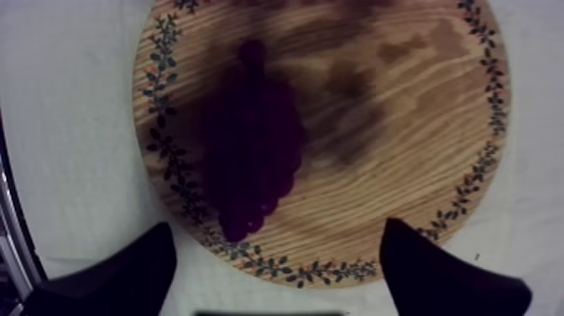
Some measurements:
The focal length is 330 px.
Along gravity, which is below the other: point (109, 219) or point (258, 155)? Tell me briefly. It's point (109, 219).
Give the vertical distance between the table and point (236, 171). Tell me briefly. It's 2 centimetres up.
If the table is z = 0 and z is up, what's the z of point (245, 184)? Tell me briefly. Its height is 2 centimetres.
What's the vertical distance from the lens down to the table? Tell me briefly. It's 22 centimetres up.
